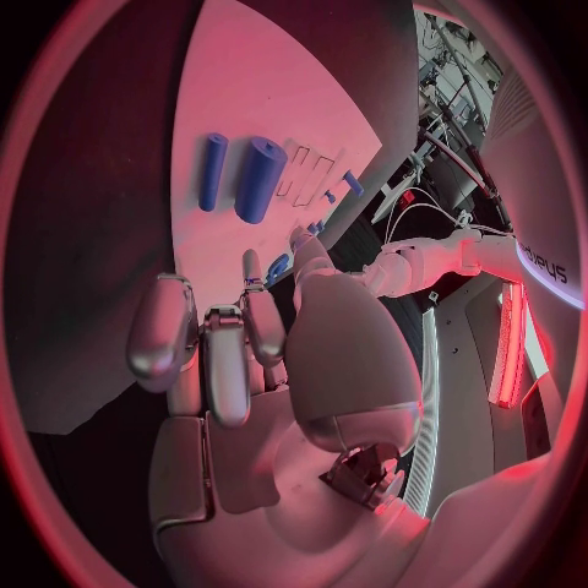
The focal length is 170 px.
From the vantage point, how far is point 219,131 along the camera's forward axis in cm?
8.9

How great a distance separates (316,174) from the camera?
7.39 inches

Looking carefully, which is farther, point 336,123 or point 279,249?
point 279,249

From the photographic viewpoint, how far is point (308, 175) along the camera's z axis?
18.2 centimetres

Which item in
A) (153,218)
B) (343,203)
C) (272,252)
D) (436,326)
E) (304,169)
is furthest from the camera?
(436,326)

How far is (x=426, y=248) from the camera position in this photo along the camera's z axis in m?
0.344

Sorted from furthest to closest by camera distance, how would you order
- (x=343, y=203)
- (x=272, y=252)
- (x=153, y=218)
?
(x=343, y=203), (x=272, y=252), (x=153, y=218)

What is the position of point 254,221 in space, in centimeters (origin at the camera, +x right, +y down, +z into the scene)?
(-3.5, -5.5, 15.1)

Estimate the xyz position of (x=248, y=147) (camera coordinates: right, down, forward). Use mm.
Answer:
(-36, -98, 117)

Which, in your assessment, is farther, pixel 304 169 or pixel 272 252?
pixel 272 252

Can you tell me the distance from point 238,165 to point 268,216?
0.324ft

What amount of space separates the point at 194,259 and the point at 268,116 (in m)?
0.142

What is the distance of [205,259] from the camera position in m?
0.188

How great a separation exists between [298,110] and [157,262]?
0.179 metres

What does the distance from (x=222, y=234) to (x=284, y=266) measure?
0.237m

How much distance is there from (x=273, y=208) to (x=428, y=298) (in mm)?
3165

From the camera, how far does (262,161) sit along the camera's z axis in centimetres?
10.9

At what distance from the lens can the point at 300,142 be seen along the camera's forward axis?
0.143 m

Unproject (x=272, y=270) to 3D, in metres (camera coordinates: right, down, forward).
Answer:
(-0.042, -0.044, 0.391)

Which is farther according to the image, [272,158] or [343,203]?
[343,203]

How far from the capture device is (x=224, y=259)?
22.3cm

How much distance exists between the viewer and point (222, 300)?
32.9cm

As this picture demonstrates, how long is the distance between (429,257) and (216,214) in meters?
0.482
